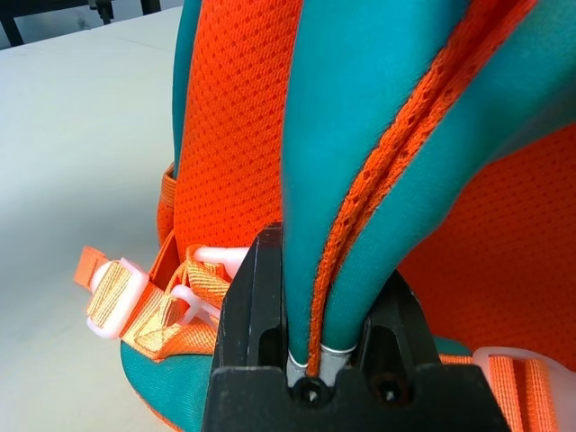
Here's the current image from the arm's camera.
How far are the surface at <24, 279> and the surface at <136, 215> from each other? Use cm. Tell me briefly. Answer: A string stretched from the surface at <24, 279> to the surface at <136, 215> would measure 9.0 cm.
How far are the surface at <99, 360> and the surface at <251, 118> from each other? Use cm. Tell me briefly. Answer: A string stretched from the surface at <99, 360> to the surface at <251, 118> would measure 17.4 cm.
How far are the surface at <18, 289> and the surface at <472, 306> from each other? Use cm. Tell me briefly. Answer: A string stretched from the surface at <18, 289> to the surface at <472, 306> would measure 27.2 cm.
The surface at <24, 279> is how far from the camera? Use cm. Tell me briefly. Answer: In this image, the depth of the surface at <24, 279> is roughly 24.6 cm.
What's the distance to the surface at <18, 289> from the camera position? Use cm. Tell me briefly. Answer: Seen from the camera, the surface at <18, 289> lies at a depth of 24.0 cm.
Need to know if the surface at <136, 215> is further from the camera than the surface at <335, 201>. (yes/no) Answer: yes
